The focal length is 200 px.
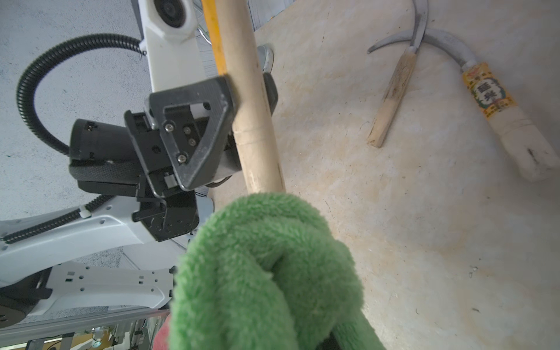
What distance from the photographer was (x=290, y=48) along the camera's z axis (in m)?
0.502

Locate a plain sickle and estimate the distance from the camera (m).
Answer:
(394, 91), 0.269 m

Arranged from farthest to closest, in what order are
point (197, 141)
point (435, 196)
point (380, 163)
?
point (380, 163) → point (435, 196) → point (197, 141)

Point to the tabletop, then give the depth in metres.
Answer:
(423,227), 0.235 metres

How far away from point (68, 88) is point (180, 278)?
719mm

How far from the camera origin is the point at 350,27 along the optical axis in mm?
371

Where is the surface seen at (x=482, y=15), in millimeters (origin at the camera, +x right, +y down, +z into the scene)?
(241, -186, 230)

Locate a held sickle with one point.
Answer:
[257, 145]

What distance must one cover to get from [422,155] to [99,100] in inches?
29.77

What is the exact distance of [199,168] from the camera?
5.03 inches

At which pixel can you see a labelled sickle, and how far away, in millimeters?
(491, 97), 198 millimeters

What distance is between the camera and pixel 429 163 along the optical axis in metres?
0.242

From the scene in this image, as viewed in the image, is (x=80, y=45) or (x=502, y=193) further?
(x=502, y=193)

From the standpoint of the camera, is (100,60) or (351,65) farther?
(100,60)

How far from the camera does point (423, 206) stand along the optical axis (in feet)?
0.784

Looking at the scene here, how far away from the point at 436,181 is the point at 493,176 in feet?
0.152

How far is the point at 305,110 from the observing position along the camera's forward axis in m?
0.420

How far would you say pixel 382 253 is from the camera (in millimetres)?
263

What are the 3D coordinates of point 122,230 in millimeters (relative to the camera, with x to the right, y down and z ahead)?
(-193, 52, 246)

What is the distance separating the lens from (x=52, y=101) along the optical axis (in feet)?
1.603

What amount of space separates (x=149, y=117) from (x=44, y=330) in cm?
73.7

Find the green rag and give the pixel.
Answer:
(266, 273)
